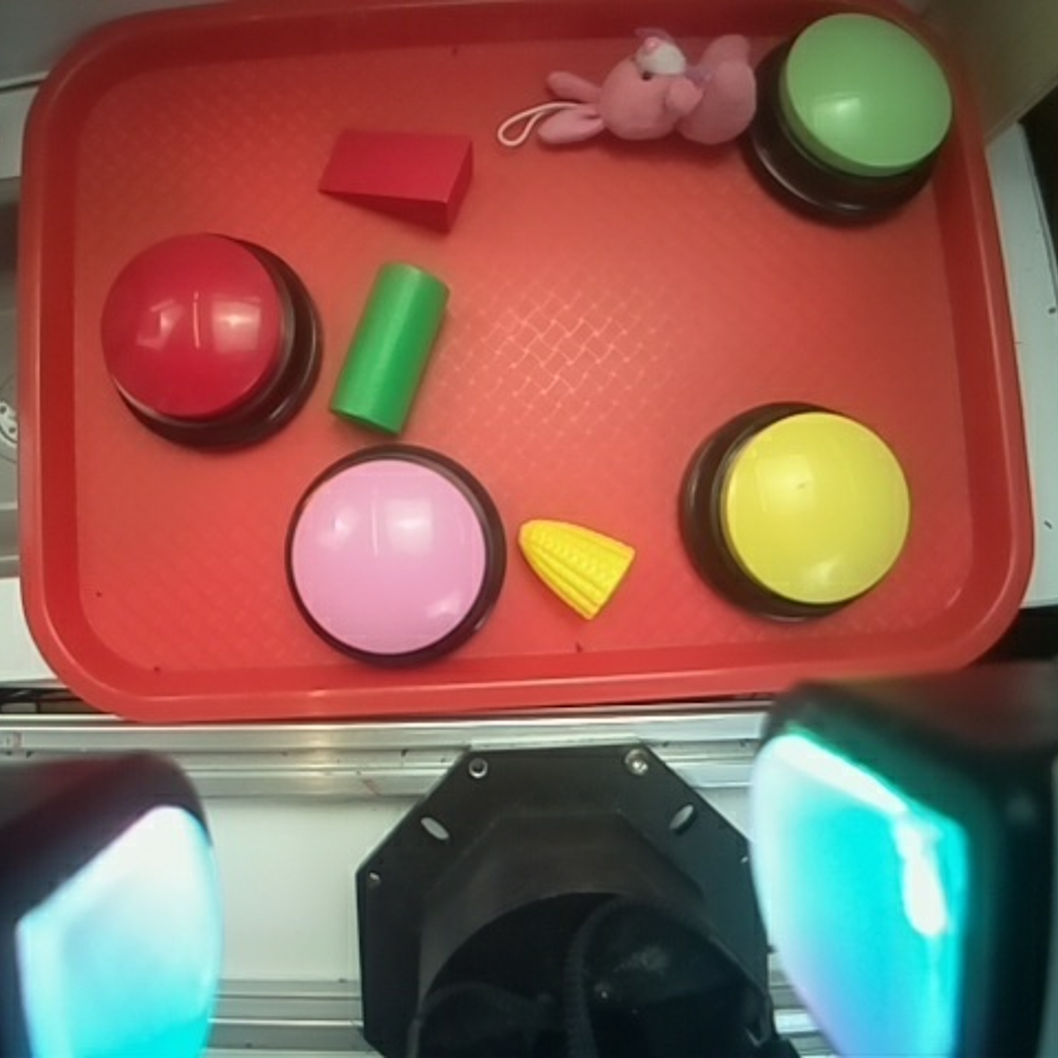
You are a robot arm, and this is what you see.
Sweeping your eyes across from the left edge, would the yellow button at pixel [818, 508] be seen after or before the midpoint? After
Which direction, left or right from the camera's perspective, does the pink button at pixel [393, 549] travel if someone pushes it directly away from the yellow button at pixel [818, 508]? Left
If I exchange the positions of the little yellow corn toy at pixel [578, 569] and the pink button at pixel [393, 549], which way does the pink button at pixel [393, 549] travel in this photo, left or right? Right
